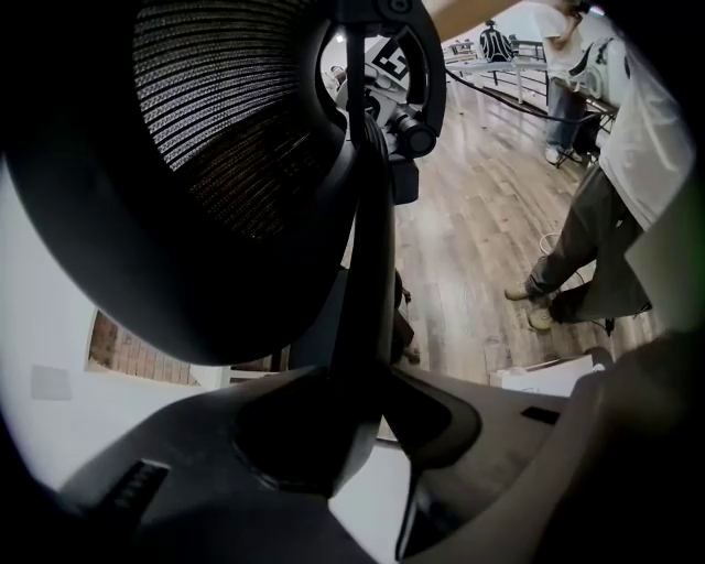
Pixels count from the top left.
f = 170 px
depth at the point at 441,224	119.1 cm
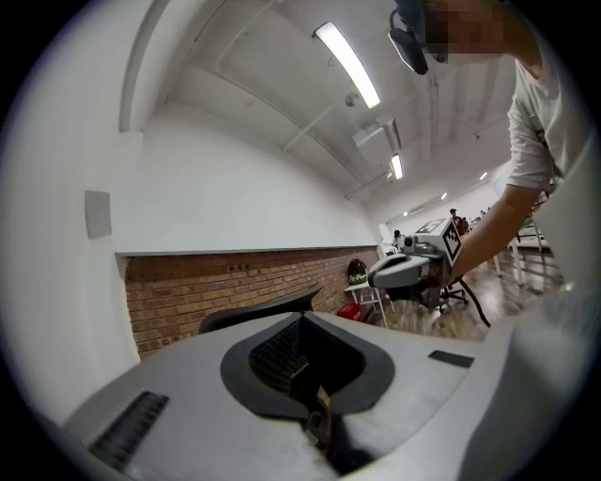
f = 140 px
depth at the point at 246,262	118.4 cm
